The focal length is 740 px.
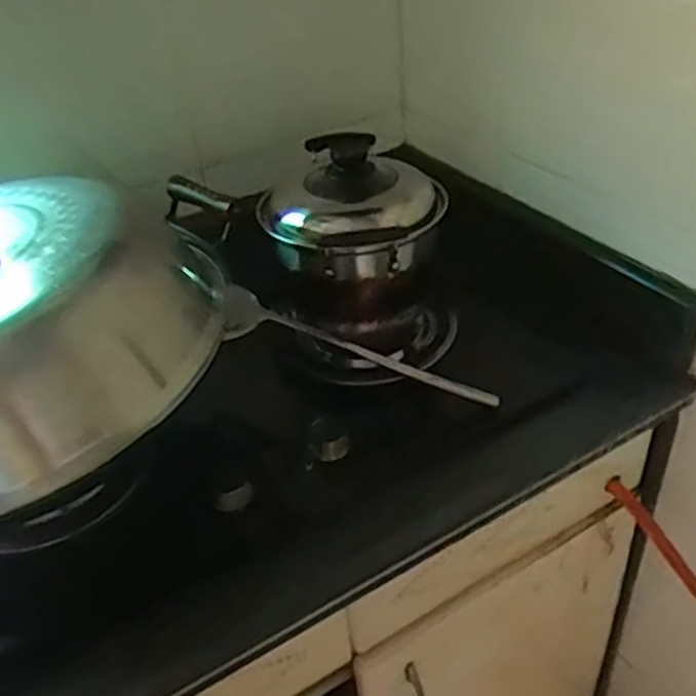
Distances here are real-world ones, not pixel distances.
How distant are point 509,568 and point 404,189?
44.9 centimetres

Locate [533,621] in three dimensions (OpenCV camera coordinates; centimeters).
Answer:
(24.1, 35.5, 95.4)

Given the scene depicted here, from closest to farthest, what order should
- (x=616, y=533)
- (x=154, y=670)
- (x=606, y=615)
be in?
1. (x=154, y=670)
2. (x=616, y=533)
3. (x=606, y=615)

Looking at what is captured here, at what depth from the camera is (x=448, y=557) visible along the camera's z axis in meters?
0.77

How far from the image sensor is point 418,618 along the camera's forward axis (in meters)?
0.80

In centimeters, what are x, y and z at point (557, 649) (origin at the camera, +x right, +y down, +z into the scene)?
(29.7, 42.6, 103.9)

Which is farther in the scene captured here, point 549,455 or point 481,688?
point 481,688

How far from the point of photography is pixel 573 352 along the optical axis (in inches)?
31.77

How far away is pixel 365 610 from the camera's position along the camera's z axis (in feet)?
2.41

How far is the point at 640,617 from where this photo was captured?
1.18 meters

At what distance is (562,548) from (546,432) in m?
0.21

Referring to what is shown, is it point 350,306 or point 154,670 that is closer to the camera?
point 154,670

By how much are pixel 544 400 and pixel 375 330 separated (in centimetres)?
20.1

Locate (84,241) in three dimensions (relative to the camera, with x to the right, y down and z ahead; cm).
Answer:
(-23.1, -9.3, 64.6)

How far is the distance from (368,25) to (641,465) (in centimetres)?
86.0

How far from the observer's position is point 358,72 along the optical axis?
4.592 ft

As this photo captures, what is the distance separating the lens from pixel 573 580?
3.128 feet

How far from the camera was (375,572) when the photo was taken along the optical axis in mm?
680

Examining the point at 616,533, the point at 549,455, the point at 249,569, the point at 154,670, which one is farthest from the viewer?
the point at 616,533

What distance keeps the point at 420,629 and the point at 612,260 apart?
46.3 cm

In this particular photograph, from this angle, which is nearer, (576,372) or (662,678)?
(576,372)

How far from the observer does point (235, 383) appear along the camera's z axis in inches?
31.77

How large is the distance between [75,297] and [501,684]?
0.78m
